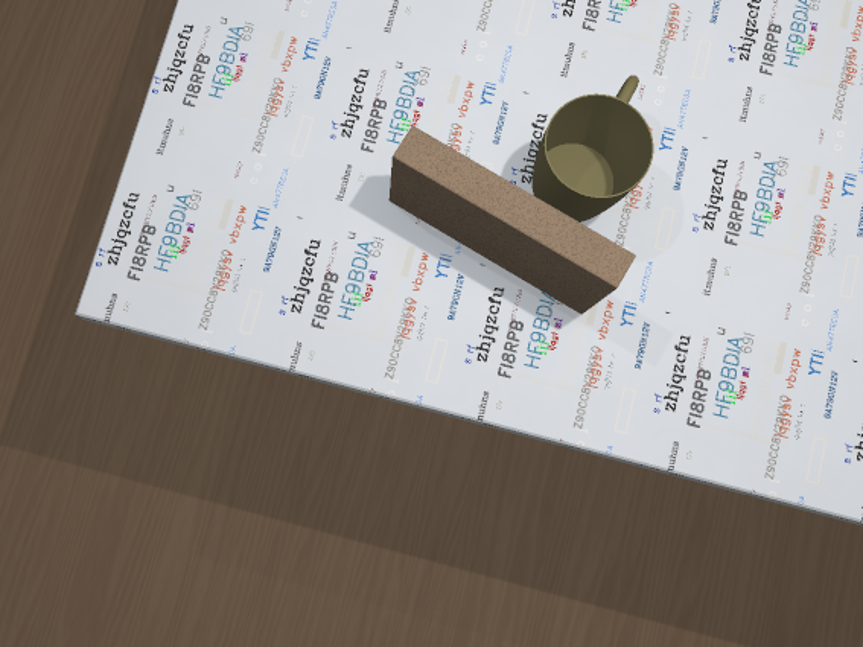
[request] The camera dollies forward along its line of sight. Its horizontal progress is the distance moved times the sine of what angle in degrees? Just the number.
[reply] 12
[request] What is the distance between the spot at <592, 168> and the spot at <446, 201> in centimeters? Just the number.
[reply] 15.9
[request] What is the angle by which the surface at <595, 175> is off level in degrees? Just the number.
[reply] 0
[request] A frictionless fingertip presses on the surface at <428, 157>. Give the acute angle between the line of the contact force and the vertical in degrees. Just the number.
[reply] 0
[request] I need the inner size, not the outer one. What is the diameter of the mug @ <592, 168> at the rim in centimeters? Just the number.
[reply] 8.2
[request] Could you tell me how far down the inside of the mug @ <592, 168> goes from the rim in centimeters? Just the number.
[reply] 7.4
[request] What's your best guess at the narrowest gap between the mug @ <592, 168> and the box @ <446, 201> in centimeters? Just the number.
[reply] 2.6
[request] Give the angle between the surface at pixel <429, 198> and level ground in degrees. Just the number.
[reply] 90
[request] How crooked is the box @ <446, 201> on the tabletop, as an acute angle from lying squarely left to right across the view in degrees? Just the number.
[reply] 31
